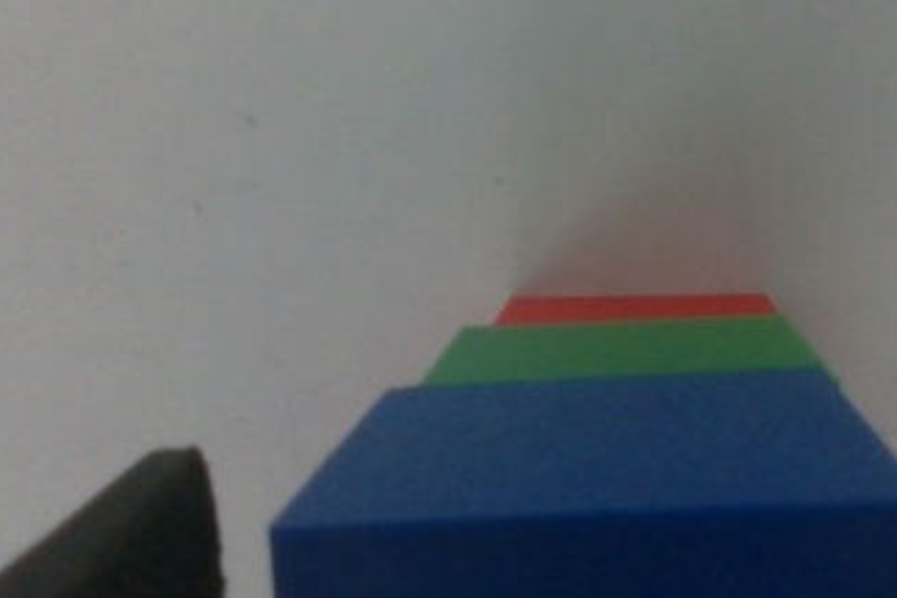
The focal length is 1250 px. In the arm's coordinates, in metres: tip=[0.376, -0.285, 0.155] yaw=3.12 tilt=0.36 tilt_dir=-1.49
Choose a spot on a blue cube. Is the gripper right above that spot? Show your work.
Blue cube: pixel (604, 541)
Where the gripper would land: (614, 515)
Offset right in the picture ≈ -0.001 m
Offset up in the picture ≈ -0.003 m
Picture right, in the arm's axes = (cos(yaw), sin(yaw)) = (cos(3.12), sin(3.12)) = (-1.000, 0.022)
Picture up, in the arm's axes = (-sin(yaw), cos(yaw)) = (-0.022, -1.000)
Move = offset right · picture right + offset up · picture up = -0.001 · (-1.000, 0.022) + (-0.003) · (-0.022, -1.000) = (0.001, 0.003) m
Target = tip + move = (0.376, -0.285) + (0.001, 0.003) = (0.377, -0.282) m
Length of the move = √(0.001² + 0.003²) = 0.003 m
Lined up (within 0.02 m)? 0.003 < 0.02, so yes
